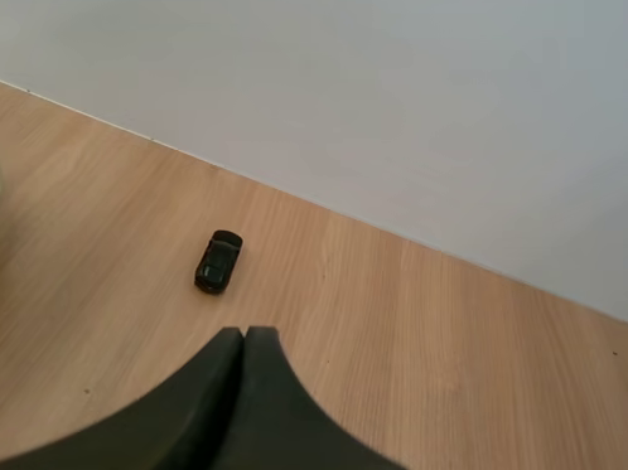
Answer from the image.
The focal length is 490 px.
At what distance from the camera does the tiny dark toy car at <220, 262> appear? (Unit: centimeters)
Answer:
roughly 40.1 centimeters
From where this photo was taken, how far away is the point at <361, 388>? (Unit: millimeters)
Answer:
roughly 386 millimeters
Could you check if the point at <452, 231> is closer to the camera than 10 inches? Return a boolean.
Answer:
false
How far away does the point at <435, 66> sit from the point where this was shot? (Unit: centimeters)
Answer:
roughly 40.8 centimeters
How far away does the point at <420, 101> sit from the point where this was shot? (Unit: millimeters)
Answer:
roughly 430 millimeters
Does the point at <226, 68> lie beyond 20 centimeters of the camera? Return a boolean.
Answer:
true
